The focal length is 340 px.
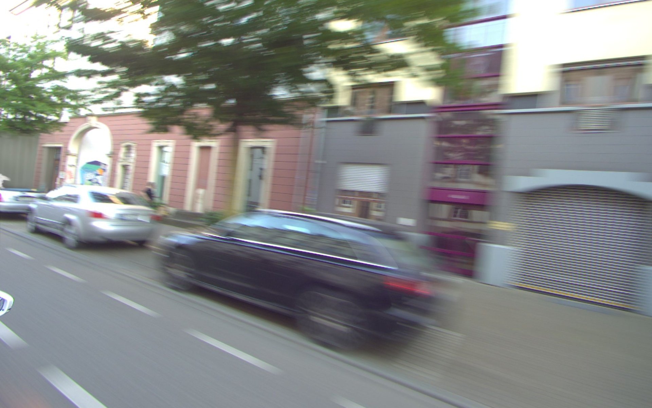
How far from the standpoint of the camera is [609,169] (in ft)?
26.1

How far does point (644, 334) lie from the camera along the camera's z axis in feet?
19.8

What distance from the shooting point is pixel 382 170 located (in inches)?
433

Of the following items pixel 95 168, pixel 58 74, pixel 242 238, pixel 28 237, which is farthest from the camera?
pixel 95 168

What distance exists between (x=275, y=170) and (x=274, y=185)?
1.91 feet

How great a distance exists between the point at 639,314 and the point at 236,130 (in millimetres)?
9944

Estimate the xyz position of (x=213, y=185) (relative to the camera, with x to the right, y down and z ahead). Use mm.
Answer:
(-5095, -1180, 15001)

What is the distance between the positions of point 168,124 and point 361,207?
6530 mm

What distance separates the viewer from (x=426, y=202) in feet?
35.9

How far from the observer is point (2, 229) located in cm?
934

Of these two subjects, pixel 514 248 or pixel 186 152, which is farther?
pixel 186 152

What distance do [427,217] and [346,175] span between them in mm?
3024

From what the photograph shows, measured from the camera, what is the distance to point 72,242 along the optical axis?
743cm

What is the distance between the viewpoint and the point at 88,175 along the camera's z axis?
23.9 m

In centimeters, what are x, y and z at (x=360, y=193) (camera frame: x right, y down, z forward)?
(114, -62, 1139)

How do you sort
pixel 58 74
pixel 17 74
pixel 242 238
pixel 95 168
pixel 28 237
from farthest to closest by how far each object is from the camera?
pixel 95 168
pixel 17 74
pixel 28 237
pixel 58 74
pixel 242 238

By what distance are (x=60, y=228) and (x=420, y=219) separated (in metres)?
9.48

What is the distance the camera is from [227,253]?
4770 millimetres

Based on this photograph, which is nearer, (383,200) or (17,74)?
(383,200)

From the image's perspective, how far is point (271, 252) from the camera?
4504 millimetres

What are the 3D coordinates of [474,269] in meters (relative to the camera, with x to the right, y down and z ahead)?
(5.02, 1.83, 11.42)

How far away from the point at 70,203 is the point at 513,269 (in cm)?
1134

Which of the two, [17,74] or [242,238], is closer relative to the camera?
[242,238]
